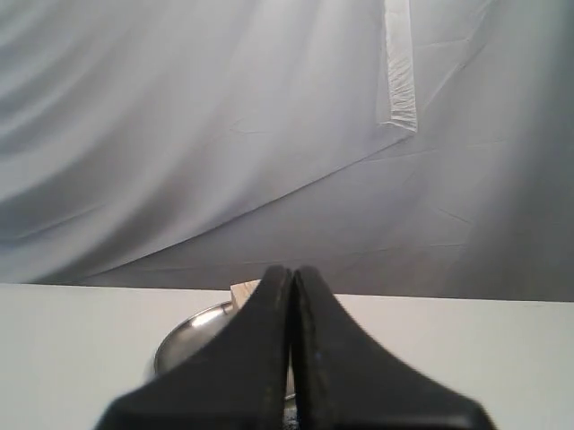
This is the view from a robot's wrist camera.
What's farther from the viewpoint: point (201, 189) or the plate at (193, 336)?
It's point (201, 189).
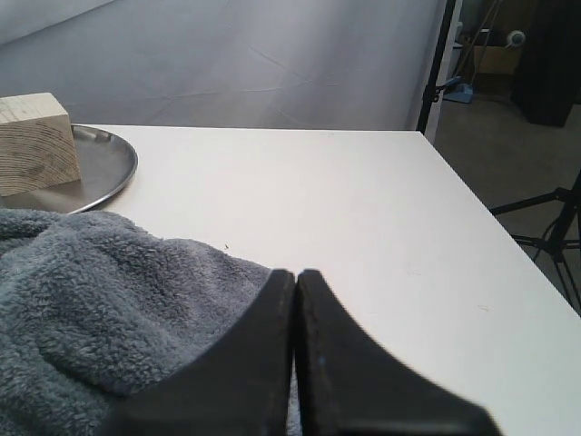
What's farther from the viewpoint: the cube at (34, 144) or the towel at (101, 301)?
It's the cube.
